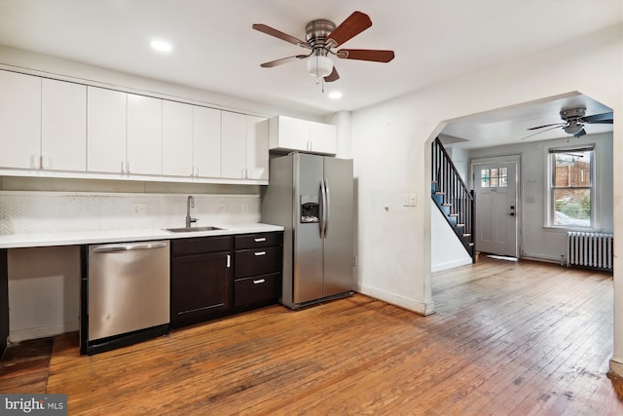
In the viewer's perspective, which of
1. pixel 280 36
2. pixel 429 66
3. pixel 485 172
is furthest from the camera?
pixel 485 172

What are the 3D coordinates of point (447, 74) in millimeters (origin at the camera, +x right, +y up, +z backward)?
(1284, 1261, -3145)

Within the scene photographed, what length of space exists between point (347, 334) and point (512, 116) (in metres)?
3.80

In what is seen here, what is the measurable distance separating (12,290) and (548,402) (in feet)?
13.3

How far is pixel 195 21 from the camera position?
228 cm

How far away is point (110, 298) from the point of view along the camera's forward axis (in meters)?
2.66

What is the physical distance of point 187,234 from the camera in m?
3.05

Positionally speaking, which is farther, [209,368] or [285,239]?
[285,239]

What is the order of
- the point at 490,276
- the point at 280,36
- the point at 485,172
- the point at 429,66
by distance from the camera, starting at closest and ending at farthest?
the point at 280,36
the point at 429,66
the point at 490,276
the point at 485,172

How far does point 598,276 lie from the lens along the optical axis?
17.5ft

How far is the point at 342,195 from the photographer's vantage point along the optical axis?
4.00 meters

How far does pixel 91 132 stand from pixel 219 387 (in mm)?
2388

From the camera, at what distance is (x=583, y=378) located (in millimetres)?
2275

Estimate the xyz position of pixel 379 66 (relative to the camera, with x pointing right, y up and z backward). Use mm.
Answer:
(605, 1262, -2973)

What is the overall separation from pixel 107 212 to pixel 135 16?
1.86 metres

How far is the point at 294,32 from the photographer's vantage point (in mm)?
2428

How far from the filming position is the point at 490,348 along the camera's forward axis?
9.00ft

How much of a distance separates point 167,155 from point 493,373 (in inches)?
131

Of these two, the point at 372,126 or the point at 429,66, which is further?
the point at 372,126

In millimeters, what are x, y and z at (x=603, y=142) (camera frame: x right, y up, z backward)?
(5069, 1134, -5781)

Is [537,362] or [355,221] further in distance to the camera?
[355,221]

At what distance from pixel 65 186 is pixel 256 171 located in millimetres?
1843

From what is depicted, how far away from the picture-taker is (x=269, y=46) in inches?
104
